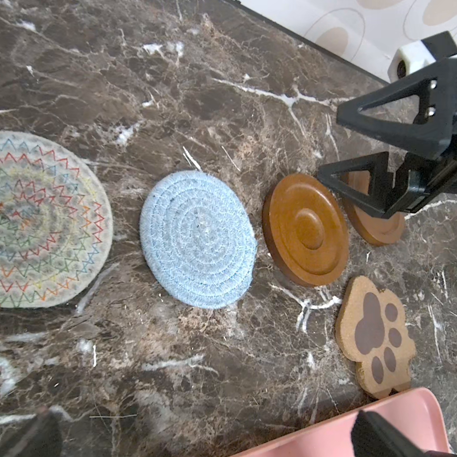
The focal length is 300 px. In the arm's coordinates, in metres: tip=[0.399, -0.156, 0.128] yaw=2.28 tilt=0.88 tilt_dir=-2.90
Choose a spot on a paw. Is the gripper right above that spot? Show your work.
Paw: at (375, 335)
Where the gripper would land: (119, 395)
Error right in the picture ≈ 0.266 m
Error up in the picture ≈ 0.042 m
Picture right, in the arm's axes = (cos(yaw), sin(yaw)) = (cos(2.28), sin(2.28)) = (-0.651, 0.759)
Picture up, in the arm's axes = (-sin(yaw), cos(yaw)) = (-0.759, -0.651)
Move = error right × picture right + error up × picture up = 0.266 × (-0.651, 0.759) + 0.042 × (-0.759, -0.651) = (-0.205, 0.175) m
Target = tip + move = (0.399, -0.156) + (-0.205, 0.175) = (0.194, 0.019) m
Length of the move = √((-0.205)² + 0.175²) = 0.270 m
Lined up (within 0.02 m)? 0.270 ≥ 0.02, so no
